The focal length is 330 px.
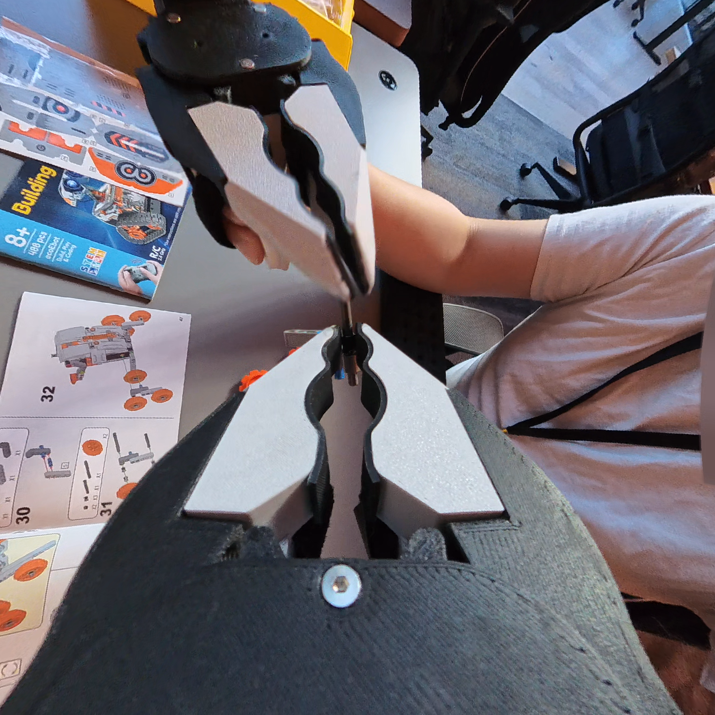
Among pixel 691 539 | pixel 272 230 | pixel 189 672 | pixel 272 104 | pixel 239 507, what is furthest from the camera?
pixel 691 539

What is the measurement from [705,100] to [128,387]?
197.5cm

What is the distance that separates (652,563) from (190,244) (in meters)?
0.542

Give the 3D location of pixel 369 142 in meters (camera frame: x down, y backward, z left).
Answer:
(-0.319, -0.484, -0.017)

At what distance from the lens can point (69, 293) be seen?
278 mm

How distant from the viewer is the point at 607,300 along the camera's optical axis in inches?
14.45

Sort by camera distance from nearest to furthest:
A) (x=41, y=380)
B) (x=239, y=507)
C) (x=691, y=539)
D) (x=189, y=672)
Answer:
(x=189, y=672), (x=239, y=507), (x=41, y=380), (x=691, y=539)

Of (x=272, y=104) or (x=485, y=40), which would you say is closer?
(x=272, y=104)

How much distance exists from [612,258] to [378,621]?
431mm

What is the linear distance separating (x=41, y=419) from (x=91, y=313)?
9.4cm

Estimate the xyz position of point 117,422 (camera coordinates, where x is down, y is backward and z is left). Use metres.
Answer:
(0.055, -0.274, 0.205)

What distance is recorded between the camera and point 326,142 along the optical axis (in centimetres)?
13.8

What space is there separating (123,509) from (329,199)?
0.125 meters

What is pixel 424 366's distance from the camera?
42.6cm

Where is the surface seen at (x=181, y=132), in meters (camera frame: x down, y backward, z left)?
(-0.090, -0.128, 0.070)

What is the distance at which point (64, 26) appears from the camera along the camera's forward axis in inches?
12.43

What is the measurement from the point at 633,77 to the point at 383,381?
16.501 ft

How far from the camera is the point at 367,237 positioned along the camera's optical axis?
13.1 cm

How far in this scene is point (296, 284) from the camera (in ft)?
1.261

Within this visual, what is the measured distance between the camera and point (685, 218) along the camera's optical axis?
331 mm

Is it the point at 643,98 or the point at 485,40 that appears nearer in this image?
the point at 485,40

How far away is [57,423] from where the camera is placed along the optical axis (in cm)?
25.6

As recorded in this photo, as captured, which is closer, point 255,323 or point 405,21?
point 255,323
